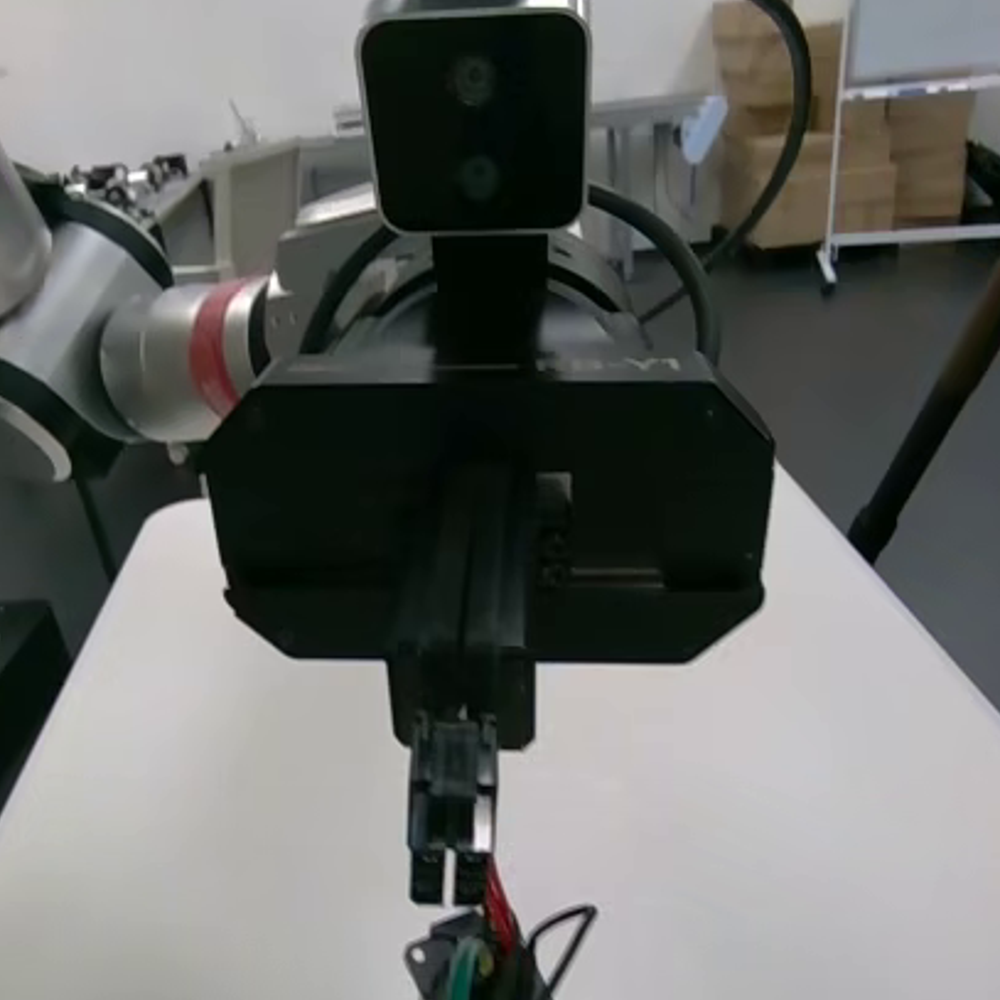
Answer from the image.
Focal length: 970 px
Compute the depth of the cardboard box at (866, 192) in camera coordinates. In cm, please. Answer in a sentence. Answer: The camera is 451.0 centimeters from the cardboard box at (866, 192).
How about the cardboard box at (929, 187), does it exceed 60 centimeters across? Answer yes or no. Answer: No.
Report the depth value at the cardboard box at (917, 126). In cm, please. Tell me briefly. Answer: 439.5 centimeters, roughly.
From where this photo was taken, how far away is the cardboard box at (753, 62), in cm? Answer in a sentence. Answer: The camera is 456.2 centimeters from the cardboard box at (753, 62).
